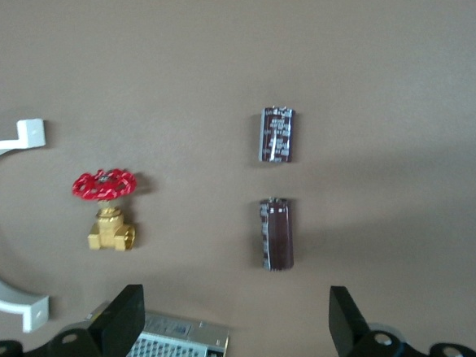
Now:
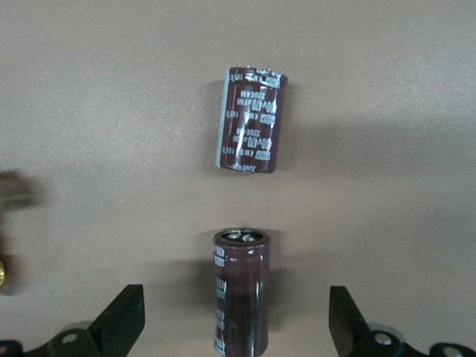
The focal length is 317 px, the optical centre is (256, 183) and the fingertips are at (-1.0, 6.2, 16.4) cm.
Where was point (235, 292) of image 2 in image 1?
[272, 229]
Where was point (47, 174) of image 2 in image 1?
[159, 173]
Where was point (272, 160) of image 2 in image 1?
[290, 155]
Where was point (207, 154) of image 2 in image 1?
[252, 155]
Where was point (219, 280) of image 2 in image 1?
[264, 223]
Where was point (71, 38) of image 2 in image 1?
[173, 97]
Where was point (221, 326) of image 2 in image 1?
[266, 251]
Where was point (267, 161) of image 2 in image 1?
[287, 155]
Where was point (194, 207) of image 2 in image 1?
[245, 187]
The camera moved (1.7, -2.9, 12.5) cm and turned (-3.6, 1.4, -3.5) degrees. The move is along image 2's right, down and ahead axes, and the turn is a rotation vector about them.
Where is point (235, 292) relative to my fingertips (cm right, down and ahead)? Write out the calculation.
Same point in image 1: (272, 229)
Lens distortion: small
Without the rotation = (272, 229) rotated by (3.6, -1.4, 3.5) degrees = (262, 209)
Disparity in y = 209 - 292 = -83 px
Pixels from centre = 209 - 183 = 26 px
Depth = (focal length · move down - pixels from centre · move ahead) / disparity = (317 · (-2.9) - 26 · 12.5) / (-83) = (-919.3 - 325) / (-83) = -1244.3 / (-83) = 15.0 cm
Right of the camera = (x - centre x) · depth / focal length = (235 - 256) · 15.0 / 317 = -1.0 cm
Down from the camera = (y - centre y) · depth / focal length = (292 - 183) · 15.0 / 317 = 5.2 cm
From the fingertips = (right, down, depth) - fingertips = (-1.0, 5.2, 15.0) - (-1.0, 6.2, 16.4) = (0.0, -1.0, -1.4) cm
Would closing now pinch that exact spot? maybe
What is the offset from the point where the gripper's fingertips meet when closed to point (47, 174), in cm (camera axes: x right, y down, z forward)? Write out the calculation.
Same point in image 1: (159, 173)
Lens distortion: small
Without the rotation = (159, 173) rotated by (3.6, -1.4, 3.5) degrees = (151, 147)
Disparity in x = 151 - 47 = 104 px
Pixels from centre = 151 - 256 = -105 px
Depth = (focal length · move right - pixels from centre · move ahead) / disparity = (317 · 1.7 - (-105) · 12.5) / 104 = (538.9 - (-1312.5)) / 104 = 1851.4 / 104 = 17.8 cm
Right of the camera ≈ -11.9 cm
Down from the camera ≈ -0.5 cm
From the fingertips = (right, down, depth) - fingertips = (-11.9, -0.5, 17.8) - (-1.0, 6.2, 16.4) = (-10.9, -6.7, 1.4) cm
Would closing now pinch that exact spot? no
